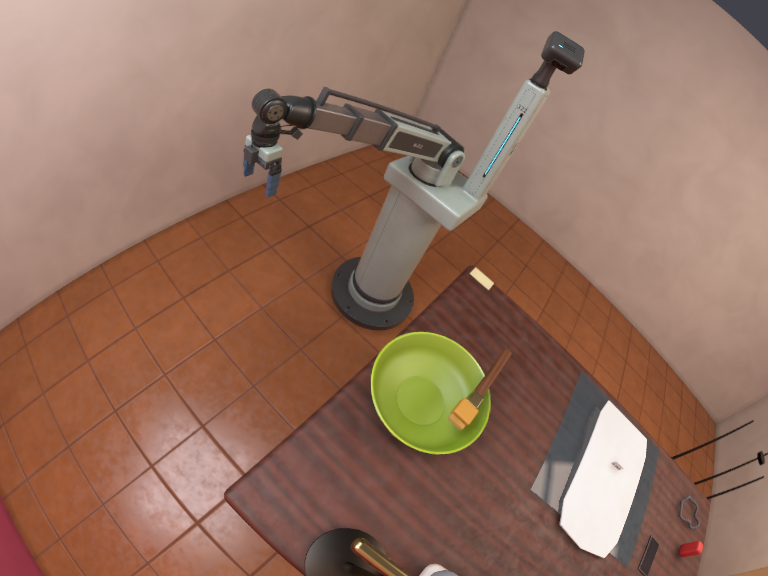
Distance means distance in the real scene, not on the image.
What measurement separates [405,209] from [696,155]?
7.740ft

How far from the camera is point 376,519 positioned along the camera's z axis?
678mm

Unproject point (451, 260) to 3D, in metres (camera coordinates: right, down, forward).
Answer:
(0.465, -0.189, 2.411)

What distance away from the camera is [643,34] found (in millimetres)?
1588

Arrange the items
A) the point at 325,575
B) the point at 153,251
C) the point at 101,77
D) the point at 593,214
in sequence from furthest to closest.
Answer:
the point at 593,214
the point at 153,251
the point at 101,77
the point at 325,575

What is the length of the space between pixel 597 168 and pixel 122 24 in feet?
10.257

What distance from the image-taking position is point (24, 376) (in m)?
1.039

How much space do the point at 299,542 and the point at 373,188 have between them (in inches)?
94.42

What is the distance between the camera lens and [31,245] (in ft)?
3.493

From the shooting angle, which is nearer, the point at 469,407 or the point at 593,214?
the point at 469,407

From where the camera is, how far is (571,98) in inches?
87.81

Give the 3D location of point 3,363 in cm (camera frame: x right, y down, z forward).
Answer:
(-189.8, 37.7, 100.5)

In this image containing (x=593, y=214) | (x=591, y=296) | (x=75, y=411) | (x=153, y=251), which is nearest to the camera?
(x=75, y=411)

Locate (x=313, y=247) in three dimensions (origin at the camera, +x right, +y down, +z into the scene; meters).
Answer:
(-0.421, -0.242, 2.087)

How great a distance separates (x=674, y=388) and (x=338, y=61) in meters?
3.900

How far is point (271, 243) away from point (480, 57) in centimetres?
229.9

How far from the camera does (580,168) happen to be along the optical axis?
2.482m

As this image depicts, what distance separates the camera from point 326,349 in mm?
1725

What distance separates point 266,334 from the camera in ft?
5.460

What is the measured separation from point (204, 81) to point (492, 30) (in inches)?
90.13

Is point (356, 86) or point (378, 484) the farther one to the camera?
point (356, 86)

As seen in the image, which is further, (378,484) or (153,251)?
(153,251)

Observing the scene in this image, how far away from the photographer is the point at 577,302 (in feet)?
8.670
